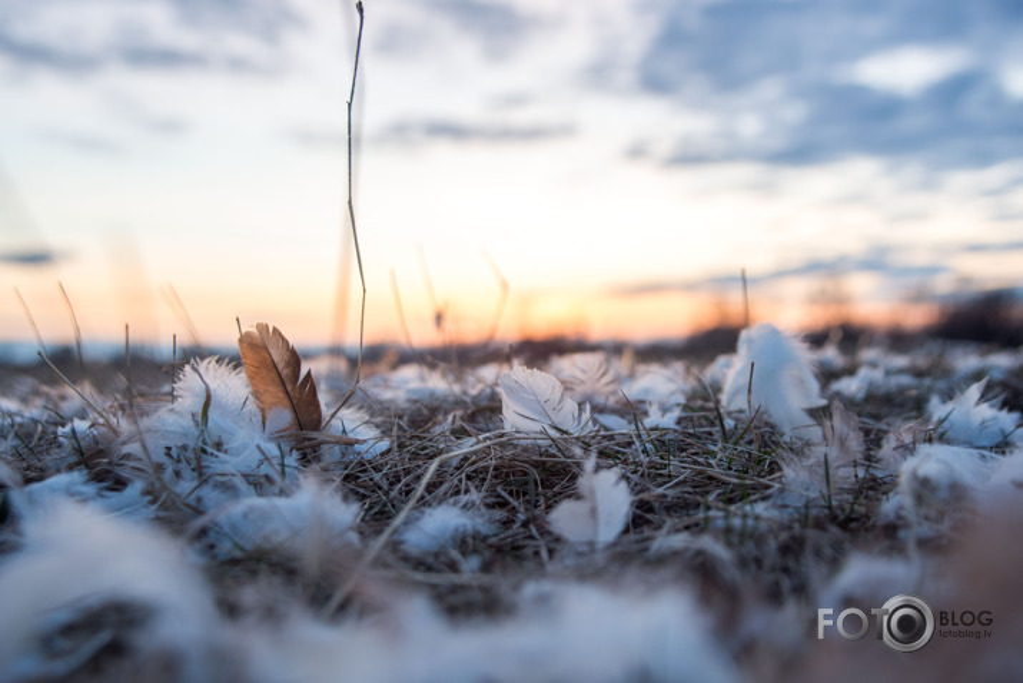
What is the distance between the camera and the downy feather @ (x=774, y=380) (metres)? Maybe 0.362 metres.
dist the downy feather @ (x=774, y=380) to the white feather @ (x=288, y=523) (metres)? I'd say 0.245 metres.
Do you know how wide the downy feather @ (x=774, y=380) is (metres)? Approximately 0.049 metres.
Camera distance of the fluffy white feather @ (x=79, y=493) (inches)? Looks like 10.2 inches.
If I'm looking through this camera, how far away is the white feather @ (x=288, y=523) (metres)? It's 0.231 metres away.
